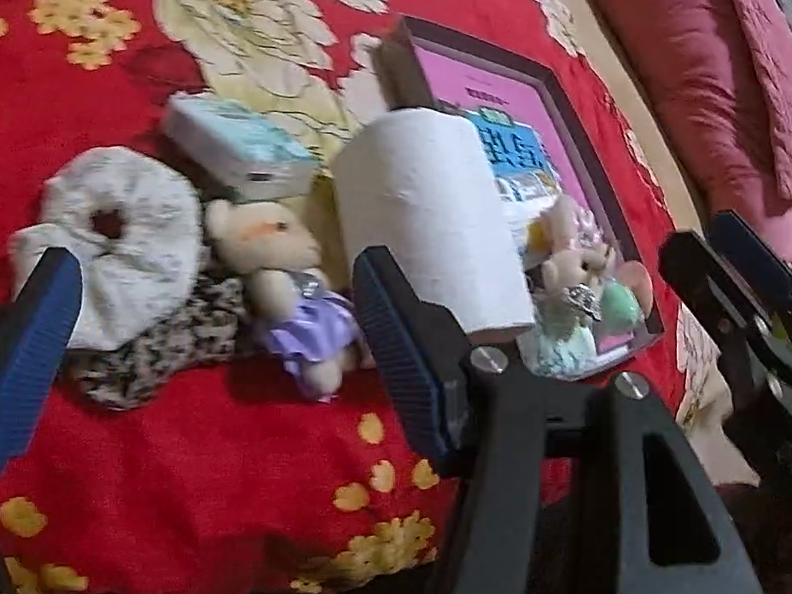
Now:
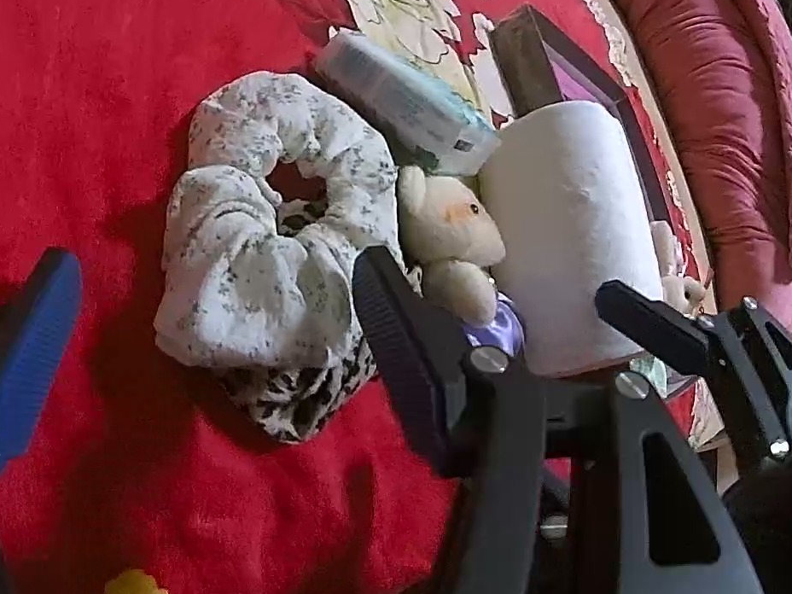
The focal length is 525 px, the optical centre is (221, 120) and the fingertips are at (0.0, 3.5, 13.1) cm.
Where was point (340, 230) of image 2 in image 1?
[120, 258]
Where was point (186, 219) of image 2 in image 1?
[16, 261]
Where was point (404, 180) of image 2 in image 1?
[208, 212]
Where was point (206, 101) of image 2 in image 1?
[50, 178]
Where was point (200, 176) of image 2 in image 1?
[25, 232]
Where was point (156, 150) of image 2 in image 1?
[20, 216]
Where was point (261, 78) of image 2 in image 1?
[90, 155]
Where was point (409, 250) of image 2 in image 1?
[226, 265]
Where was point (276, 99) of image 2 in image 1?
[89, 171]
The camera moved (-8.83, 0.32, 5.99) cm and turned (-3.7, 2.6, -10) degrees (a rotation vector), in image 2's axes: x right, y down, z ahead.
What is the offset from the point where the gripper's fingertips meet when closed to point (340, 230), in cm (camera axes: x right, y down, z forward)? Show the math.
Match in image 1: (120, 258)
Lens distortion: small
With the camera's turn undone = (120, 258) rotated by (3.7, -2.6, 10) degrees = (77, 202)
Parallax in x = 77 - 340 = -263 px
Pixels from centre = 77 - 221 = -144 px
Depth = (focal length * move right - pixels from centre * move ahead) / parallax = (525 * (-8.83) - (-144) * 5.99) / (-263) = (-4635.75 - (-862.56)) / (-263) = -3773.19 / (-263) = 14.3 cm
Right of the camera ≈ 3.4 cm
Down from the camera ≈ 3.1 cm
From the fingertips = (right, down, depth) - fingertips = (3.4, 3.1, 14.3) - (0.0, 3.5, 13.1) = (3.4, -0.4, 1.2) cm
Between the fingers? maybe
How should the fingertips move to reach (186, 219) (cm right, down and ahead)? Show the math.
Match in image 1: (16, 261)
Lens distortion: too large to triangulate
Depth by eye ≈ 12.9 cm
Right of the camera = (x - centre x) * depth / focal length = (186 - 221) * 12.9 / 525 = -0.9 cm
Down from the camera = (y - centre y) * depth / focal length = (219 - 120) * 12.9 / 525 = 2.4 cm
From the fingertips = (right, down, depth) - fingertips = (-0.9, 2.4, 12.9) - (0.0, 3.5, 13.1) = (-0.9, -1.1, -0.2) cm
Between the fingers? yes
